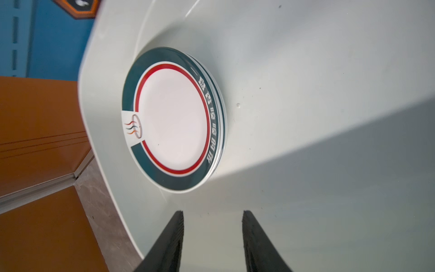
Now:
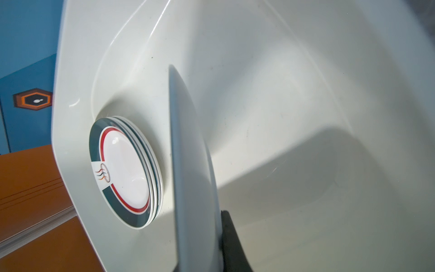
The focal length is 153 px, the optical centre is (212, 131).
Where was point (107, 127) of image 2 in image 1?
[157, 64]
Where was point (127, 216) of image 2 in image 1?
[163, 178]
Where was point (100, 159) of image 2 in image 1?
[133, 109]
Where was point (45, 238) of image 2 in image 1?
[38, 205]
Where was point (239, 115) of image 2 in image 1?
[384, 39]
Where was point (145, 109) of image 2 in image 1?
[212, 44]
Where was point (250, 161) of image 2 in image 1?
[381, 105]
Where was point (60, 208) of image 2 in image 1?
[59, 174]
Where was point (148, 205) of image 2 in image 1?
[200, 163]
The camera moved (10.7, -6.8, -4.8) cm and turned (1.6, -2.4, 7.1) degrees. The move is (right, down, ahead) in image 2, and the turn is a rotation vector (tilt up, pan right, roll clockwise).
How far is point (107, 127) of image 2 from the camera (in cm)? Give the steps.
In image 1: (157, 64)
Lens distortion: small
Without the rotation = (157, 64) rotated by (-1.6, 2.4, -7.1) degrees = (157, 77)
Disparity in x = 157 - 107 = 50 px
Pixels from centre = 157 - 212 = -55 px
Depth = (focal length * move right - pixels from centre * move ahead) / disparity = (153 * 10.7 - (-55) * (-4.8)) / 50 = (1637.1 - 264) / 50 = 1373.1 / 50 = 27.5 cm
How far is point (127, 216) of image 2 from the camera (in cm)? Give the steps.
In image 1: (163, 178)
Lens distortion: small, but non-square pixels can throw off triangulation
Estimated depth ~ 30.6 cm
